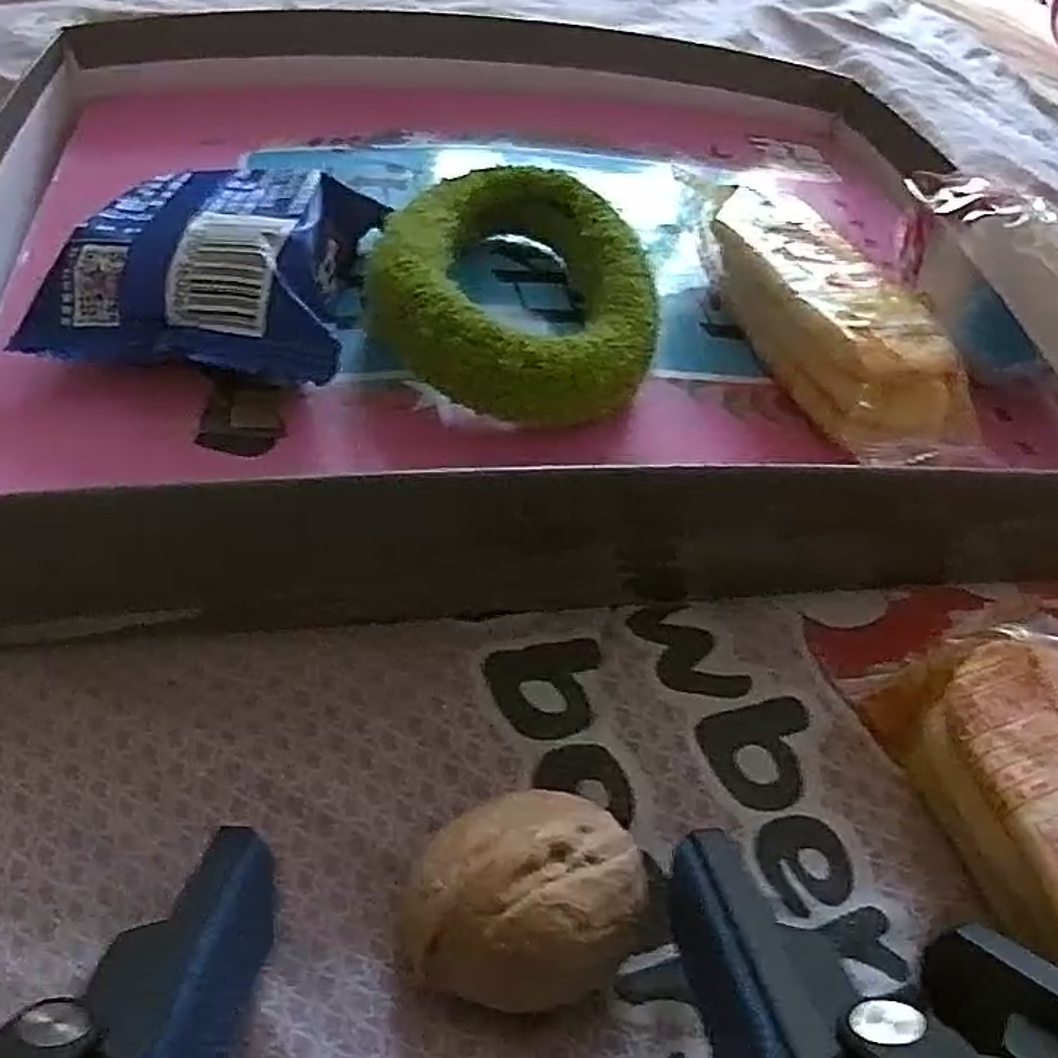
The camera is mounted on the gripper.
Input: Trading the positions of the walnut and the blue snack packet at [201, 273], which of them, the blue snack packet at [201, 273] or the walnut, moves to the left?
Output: the walnut
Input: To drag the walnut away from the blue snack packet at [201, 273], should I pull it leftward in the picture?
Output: no
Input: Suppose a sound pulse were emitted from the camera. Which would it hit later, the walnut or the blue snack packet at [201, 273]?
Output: the blue snack packet
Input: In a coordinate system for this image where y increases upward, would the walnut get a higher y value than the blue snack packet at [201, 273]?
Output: no
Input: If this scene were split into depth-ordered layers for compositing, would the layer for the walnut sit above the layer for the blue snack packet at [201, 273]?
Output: yes
